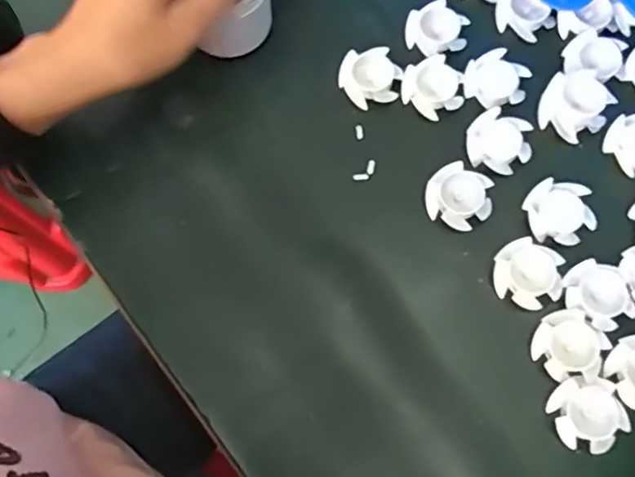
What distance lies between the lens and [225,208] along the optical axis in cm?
37.9

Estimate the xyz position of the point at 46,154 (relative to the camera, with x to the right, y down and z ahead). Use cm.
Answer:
(-16.3, -5.0, 35.8)

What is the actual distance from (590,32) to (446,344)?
22.7 cm

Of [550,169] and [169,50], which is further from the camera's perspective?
[550,169]

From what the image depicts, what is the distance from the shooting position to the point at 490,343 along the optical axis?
13.96 inches

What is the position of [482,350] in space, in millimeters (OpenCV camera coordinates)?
(99, 67, 354)

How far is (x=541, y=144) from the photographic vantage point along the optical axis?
1.252 feet

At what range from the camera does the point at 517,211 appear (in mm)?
371

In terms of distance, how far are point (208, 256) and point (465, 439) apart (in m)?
0.188

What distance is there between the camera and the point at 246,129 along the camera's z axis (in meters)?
0.388

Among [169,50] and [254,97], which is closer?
[169,50]

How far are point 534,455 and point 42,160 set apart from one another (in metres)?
0.335

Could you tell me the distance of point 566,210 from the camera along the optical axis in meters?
0.364

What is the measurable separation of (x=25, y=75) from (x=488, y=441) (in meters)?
0.322

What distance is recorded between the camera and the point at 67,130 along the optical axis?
0.362 meters

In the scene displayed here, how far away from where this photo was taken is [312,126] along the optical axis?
38.6 centimetres

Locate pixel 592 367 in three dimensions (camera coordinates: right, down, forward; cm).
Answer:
(15.6, 7.3, 33.7)

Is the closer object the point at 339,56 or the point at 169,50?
the point at 169,50

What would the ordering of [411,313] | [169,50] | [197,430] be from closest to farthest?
[169,50], [411,313], [197,430]

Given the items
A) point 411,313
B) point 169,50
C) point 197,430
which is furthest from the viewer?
point 197,430

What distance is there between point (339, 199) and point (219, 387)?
13.7cm

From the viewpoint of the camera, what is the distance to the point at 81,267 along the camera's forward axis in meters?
1.039

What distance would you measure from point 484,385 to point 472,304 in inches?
1.90
